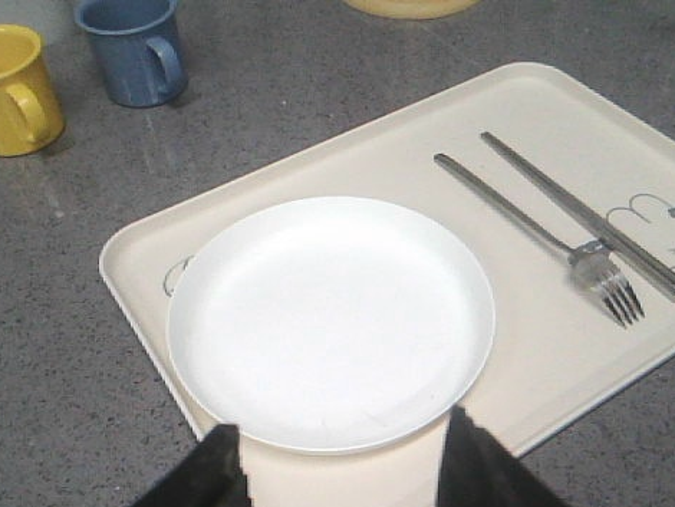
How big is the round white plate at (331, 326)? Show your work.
Physical size ≈ 18.1 cm
Edge pixels: (168, 325), (494, 325)
Size in pixels = 494 − 168 = 326 px
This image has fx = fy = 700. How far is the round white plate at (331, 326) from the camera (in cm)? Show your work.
Distance from the camera = focal length × physical size ÷ size in pixels = 700 × 18.1 ÷ 326 = 38.9 cm
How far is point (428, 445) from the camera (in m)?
0.36
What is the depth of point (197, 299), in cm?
41.5
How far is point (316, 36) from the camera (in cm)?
62.9
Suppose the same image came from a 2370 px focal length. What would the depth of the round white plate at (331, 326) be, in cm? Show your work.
Distance from the camera = focal length × physical size ÷ size in pixels = 2370 × 18.1 ÷ 326 = 131.6 cm
